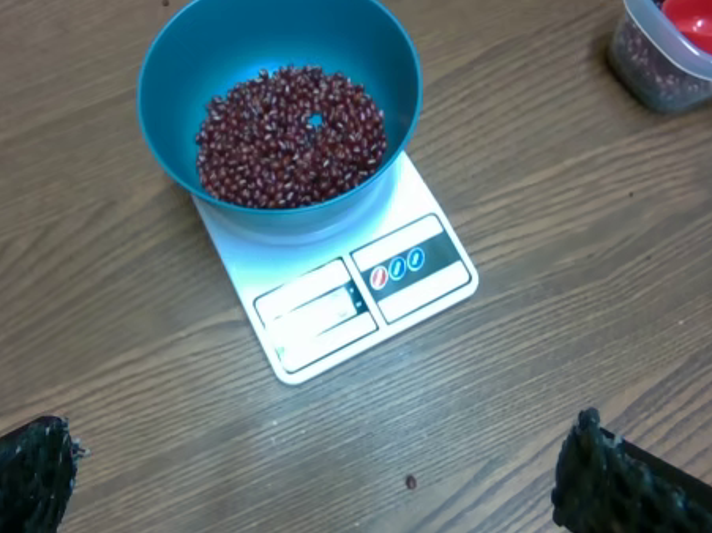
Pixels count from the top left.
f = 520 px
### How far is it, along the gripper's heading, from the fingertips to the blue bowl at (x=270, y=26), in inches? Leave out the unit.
12.5

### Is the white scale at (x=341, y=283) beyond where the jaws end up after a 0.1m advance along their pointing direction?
yes

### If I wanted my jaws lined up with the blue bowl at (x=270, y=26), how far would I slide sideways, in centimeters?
left: 3.7

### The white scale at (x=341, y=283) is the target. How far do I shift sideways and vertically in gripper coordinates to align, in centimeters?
right: 1.2, down: 9.1

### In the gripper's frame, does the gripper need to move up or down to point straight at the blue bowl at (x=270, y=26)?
up

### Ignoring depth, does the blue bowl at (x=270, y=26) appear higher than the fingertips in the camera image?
yes

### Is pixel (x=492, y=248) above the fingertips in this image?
yes

